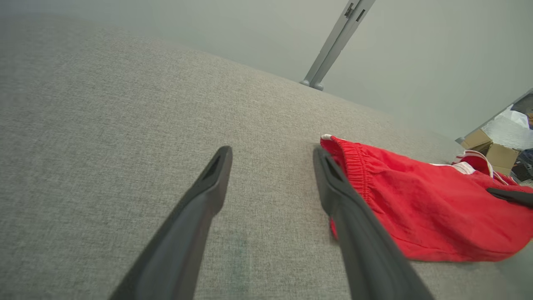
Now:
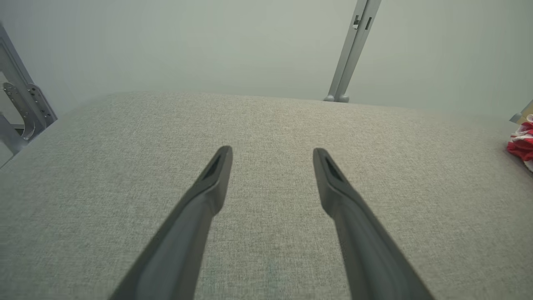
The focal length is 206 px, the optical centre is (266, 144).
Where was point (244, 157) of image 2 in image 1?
[199, 124]
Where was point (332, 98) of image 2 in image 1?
[307, 83]
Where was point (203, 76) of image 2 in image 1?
[173, 22]
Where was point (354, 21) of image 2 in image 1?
[348, 10]
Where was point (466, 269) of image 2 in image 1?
hidden
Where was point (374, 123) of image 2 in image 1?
[344, 117]
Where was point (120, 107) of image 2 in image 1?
[53, 30]
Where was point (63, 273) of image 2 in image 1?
out of view
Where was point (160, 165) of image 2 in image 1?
[88, 112]
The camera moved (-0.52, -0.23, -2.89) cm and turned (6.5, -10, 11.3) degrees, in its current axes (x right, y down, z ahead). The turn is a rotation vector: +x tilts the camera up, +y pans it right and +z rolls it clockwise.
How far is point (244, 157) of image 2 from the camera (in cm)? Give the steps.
Same point in image 1: (199, 124)
Lens distortion: small
Without the rotation = (199, 124) rotated by (-6.5, 10, -11.3) degrees = (237, 157)
Parallax in x = 237 − 244 = -7 px, too small to triangulate
Depth ≈ 25.1 cm
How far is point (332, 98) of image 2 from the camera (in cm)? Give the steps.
Same point in image 1: (307, 83)
Lens distortion: small
Without the rotation = (307, 83) rotated by (-6.5, 10, -11.3) degrees = (333, 95)
Parallax in y = 95 − 98 = -3 px, too small to triangulate
Depth ≈ 74.1 cm
